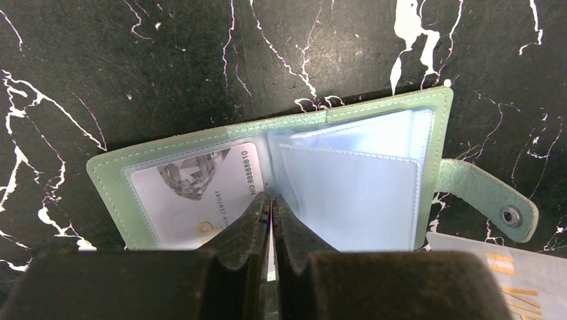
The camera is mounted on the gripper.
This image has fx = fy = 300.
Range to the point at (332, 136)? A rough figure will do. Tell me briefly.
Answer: The depth at the point at (332, 136) is 0.13 m.
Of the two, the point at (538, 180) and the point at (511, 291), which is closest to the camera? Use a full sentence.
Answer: Out of the point at (538, 180) and the point at (511, 291), closest to the camera is the point at (511, 291).
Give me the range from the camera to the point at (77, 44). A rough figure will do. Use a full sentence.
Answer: The range from the camera to the point at (77, 44) is 0.10 m.
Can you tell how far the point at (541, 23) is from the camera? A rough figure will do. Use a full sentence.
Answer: The point at (541, 23) has a depth from the camera of 0.13 m.
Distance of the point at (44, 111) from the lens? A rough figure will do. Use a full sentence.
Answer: Looking through the camera, the point at (44, 111) is about 0.11 m away.
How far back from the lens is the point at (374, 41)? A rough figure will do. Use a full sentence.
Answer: Seen from the camera, the point at (374, 41) lies at a depth of 0.12 m.
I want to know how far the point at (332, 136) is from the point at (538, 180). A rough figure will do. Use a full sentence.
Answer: The vector from the point at (332, 136) to the point at (538, 180) has a length of 0.14 m.
